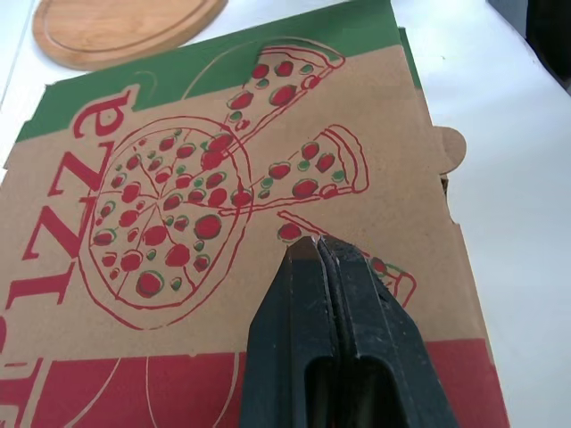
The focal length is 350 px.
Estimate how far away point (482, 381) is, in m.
0.077
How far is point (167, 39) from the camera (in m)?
0.285
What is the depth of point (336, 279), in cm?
7.2
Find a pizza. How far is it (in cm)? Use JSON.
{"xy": [159, 249], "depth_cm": 12.5}
